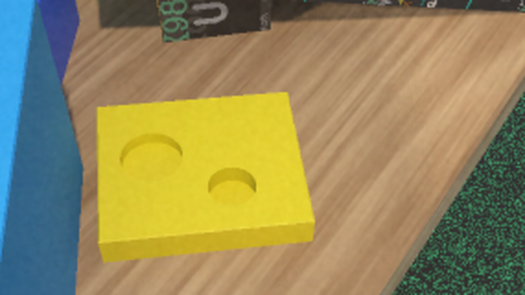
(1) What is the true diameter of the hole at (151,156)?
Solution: 0.022m
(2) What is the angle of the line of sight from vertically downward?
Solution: 41 degrees
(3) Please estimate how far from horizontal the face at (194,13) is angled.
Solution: 90 degrees
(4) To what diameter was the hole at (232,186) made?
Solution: 0.017m
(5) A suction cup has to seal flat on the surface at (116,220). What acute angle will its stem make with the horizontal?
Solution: 90 degrees
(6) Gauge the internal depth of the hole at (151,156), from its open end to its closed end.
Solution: 0.005m
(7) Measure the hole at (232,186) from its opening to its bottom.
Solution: 0.007m
